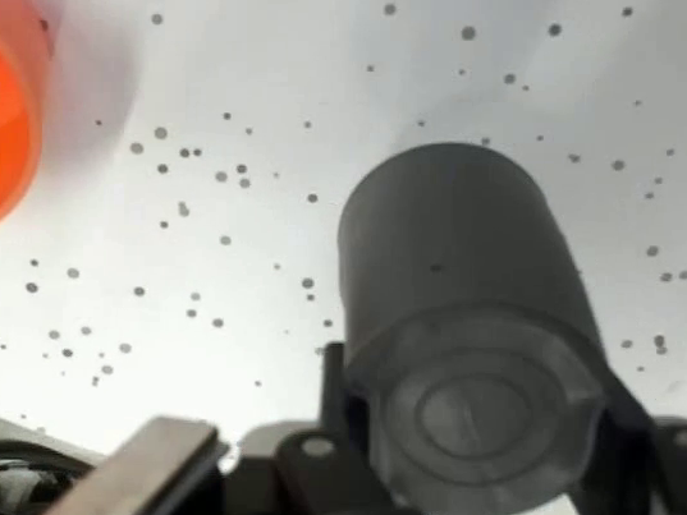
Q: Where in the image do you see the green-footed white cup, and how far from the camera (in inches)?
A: This image doesn't seem to have a green-footed white cup in it.
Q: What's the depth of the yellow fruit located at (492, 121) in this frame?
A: I don't see a yellow fruit.
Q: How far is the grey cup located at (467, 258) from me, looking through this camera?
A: 6.0 inches
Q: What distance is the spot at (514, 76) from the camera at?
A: 8.5 inches
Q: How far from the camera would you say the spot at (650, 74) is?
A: 8.5 inches
